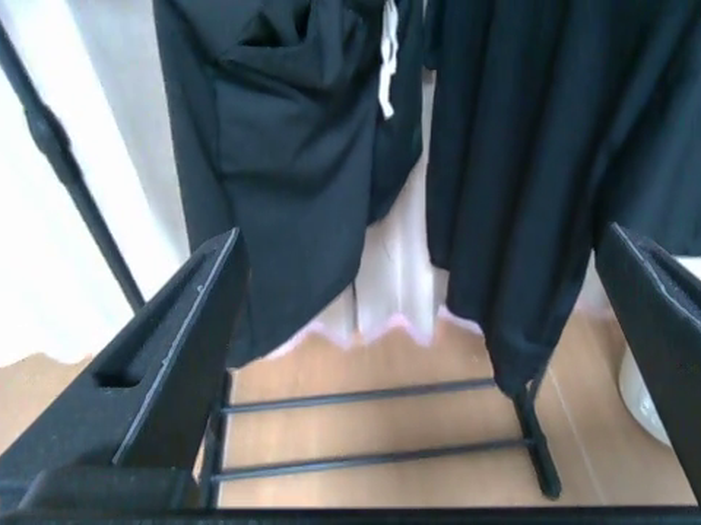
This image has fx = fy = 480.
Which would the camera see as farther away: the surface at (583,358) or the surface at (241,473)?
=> The surface at (583,358)
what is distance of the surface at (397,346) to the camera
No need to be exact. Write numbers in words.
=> One hundred thirty-six centimetres
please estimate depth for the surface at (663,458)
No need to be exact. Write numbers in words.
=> One hundred five centimetres
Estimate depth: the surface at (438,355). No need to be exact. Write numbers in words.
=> One hundred thirty-four centimetres
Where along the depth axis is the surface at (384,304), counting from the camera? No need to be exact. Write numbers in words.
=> One hundred twenty-eight centimetres
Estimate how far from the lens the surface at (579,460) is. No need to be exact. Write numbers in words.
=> One hundred seven centimetres
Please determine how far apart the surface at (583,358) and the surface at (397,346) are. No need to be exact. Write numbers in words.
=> Fifty-three centimetres
